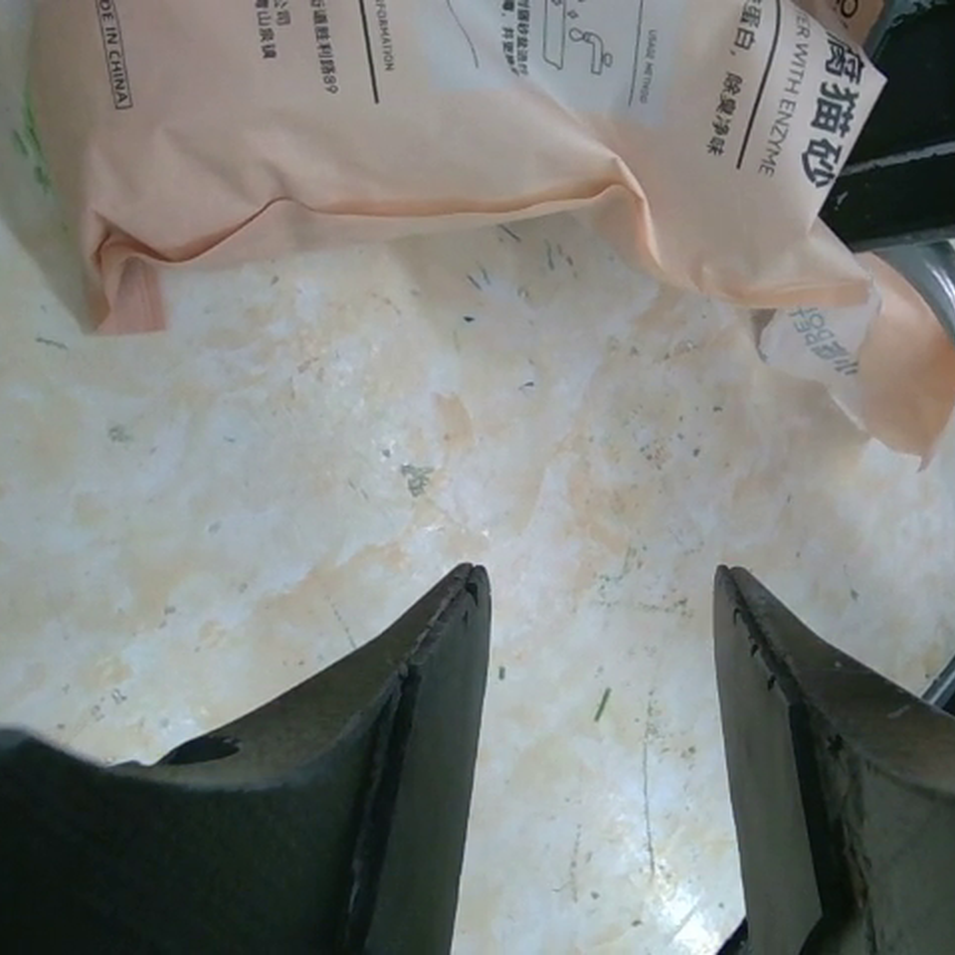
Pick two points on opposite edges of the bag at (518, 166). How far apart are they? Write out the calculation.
Actual span ≈ 20.7 cm
Edges: (48, 166), (840, 166)
Apparent span = 840 - 48 = 792 px
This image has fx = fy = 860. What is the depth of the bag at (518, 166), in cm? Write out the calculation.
Depth = focal length * actual span / apparent span = 860 * 20.7 / 792 = 22.5 cm
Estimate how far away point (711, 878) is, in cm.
39.4
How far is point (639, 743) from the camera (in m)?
0.37
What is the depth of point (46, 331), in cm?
24.4
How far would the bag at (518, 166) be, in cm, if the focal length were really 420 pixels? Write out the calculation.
Depth = focal length * actual span / apparent span = 420 * 20.7 / 792 = 11.0 cm
